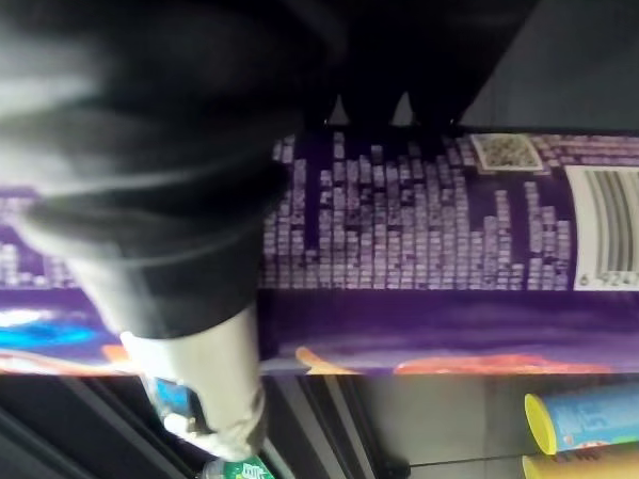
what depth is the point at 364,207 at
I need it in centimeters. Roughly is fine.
8 centimeters
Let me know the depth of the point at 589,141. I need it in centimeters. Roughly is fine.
9 centimeters
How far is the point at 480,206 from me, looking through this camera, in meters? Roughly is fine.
0.08 meters
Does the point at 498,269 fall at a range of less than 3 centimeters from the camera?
No
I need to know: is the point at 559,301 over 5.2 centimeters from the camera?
Yes
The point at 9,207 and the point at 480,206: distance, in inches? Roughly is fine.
4 inches
